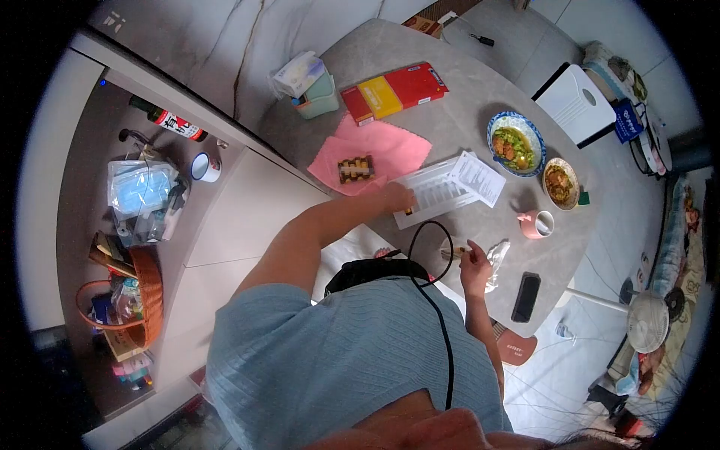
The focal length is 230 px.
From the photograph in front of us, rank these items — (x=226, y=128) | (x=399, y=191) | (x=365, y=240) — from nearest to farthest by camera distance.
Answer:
(x=226, y=128)
(x=399, y=191)
(x=365, y=240)

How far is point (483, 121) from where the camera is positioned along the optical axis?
0.667 metres

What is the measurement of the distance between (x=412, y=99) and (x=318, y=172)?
394 millimetres

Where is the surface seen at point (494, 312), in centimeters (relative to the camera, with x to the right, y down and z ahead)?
(40.9, 26.4, 64.8)

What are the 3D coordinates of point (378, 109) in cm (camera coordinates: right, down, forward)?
(2.8, -39.4, 67.1)

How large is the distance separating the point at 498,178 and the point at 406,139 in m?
0.315

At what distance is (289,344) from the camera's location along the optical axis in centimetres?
19.6

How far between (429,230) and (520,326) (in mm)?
485

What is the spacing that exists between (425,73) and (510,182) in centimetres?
47.7

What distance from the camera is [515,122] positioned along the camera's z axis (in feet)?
2.029

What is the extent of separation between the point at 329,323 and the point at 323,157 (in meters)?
0.565

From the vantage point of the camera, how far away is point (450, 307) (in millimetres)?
412

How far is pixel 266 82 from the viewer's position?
0.567 meters

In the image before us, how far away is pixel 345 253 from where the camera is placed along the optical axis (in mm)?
1429

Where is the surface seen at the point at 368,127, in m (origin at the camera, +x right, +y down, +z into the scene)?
(-0.002, -0.327, 0.679)

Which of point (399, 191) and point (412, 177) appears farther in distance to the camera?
point (412, 177)

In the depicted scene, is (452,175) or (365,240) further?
(365,240)

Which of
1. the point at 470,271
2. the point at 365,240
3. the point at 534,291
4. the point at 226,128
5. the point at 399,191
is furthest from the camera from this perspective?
the point at 365,240

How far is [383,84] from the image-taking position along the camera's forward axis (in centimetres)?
67.2

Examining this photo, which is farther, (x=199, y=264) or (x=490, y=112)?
(x=490, y=112)

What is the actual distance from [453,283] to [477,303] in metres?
0.246

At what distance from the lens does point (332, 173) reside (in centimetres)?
68.7

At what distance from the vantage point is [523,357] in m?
1.124
